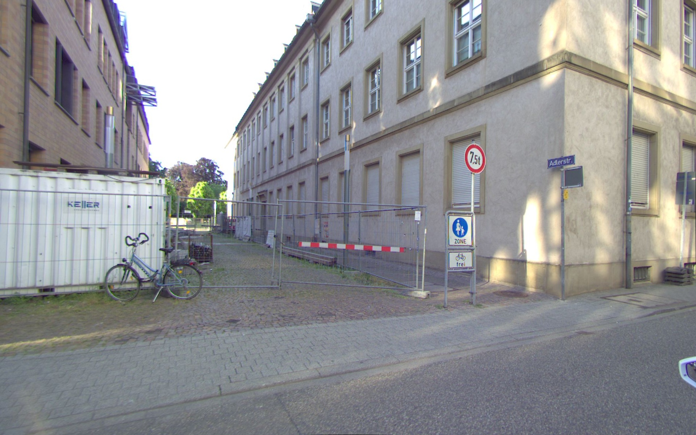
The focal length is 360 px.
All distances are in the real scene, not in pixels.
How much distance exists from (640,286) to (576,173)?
3.39 meters

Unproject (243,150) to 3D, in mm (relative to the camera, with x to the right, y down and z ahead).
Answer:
(-12594, -7901, 42092)

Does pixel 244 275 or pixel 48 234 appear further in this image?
pixel 244 275

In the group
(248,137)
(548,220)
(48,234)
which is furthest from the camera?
(248,137)

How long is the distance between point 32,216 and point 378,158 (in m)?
11.2

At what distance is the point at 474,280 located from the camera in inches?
365

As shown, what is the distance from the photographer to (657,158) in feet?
33.1

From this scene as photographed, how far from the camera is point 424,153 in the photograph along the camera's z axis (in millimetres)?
12166

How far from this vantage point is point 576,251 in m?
8.27

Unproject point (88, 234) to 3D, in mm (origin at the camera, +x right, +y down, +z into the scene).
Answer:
(-5232, 269, 7114)

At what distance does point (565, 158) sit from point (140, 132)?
156 feet

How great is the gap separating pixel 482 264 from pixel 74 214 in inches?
377

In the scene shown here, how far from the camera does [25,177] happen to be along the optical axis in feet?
21.8

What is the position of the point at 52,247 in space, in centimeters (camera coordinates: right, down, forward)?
(-574, 51, 686)

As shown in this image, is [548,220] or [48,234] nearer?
[48,234]

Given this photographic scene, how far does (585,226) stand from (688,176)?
164 inches

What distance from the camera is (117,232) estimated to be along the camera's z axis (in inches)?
290

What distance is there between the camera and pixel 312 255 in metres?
14.4

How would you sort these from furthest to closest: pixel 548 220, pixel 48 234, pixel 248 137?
pixel 248 137
pixel 548 220
pixel 48 234

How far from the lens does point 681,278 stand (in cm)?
966

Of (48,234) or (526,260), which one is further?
(526,260)

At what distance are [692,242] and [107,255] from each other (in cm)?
1621

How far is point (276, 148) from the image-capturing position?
2900 centimetres
